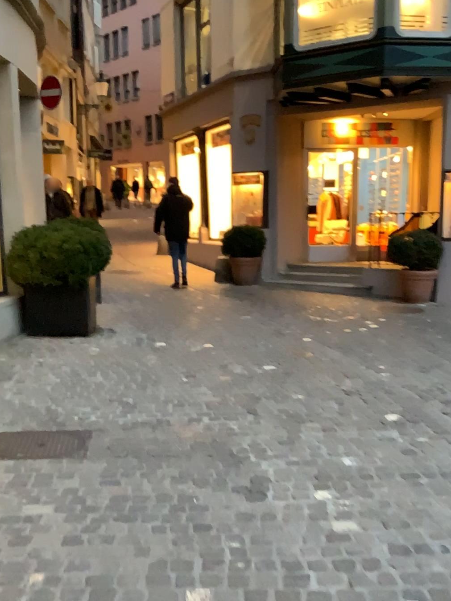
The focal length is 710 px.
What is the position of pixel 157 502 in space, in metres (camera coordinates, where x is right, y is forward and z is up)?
(-0.30, 3.13, -0.90)

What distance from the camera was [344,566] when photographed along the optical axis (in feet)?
8.47

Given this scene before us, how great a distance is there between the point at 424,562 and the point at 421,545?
138mm

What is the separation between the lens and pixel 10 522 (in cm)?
292

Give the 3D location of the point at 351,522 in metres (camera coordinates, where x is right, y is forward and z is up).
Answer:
(0.53, 2.95, -0.94)

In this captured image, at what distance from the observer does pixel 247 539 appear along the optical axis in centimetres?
279

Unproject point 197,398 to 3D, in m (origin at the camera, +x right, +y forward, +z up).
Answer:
(-0.19, 4.88, -0.68)

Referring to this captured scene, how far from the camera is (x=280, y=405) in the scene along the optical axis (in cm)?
474

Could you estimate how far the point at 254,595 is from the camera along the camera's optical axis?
2372 millimetres

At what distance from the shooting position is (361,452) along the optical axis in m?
3.82

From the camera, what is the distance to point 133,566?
101 inches

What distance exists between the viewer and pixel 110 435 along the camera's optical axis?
409 centimetres

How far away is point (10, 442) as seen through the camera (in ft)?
12.9
